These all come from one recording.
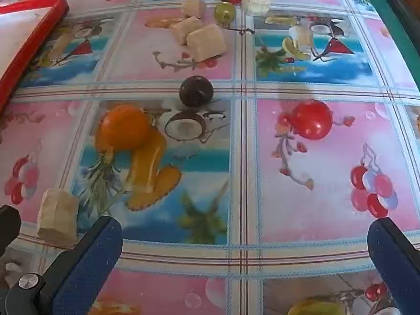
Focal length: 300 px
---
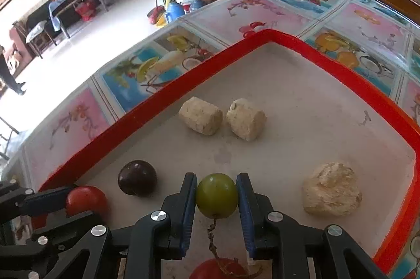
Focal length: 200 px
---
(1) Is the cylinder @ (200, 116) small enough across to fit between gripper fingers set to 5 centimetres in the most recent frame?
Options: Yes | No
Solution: Yes
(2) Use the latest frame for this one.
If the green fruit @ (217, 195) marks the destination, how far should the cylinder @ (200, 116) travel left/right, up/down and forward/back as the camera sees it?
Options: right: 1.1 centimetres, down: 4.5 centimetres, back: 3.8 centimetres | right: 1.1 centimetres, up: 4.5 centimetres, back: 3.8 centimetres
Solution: right: 1.1 centimetres, down: 4.5 centimetres, back: 3.8 centimetres
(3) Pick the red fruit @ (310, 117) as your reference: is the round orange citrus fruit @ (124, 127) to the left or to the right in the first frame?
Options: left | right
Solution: left
